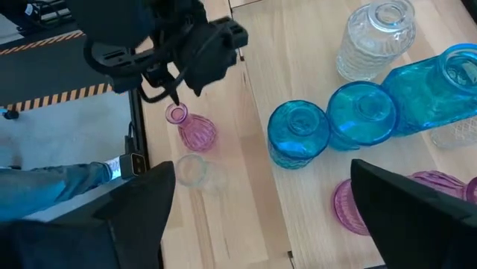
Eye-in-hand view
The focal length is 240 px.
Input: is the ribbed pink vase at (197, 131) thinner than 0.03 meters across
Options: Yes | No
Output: No
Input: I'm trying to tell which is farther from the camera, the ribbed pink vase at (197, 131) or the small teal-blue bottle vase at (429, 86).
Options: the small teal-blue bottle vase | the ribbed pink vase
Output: the ribbed pink vase
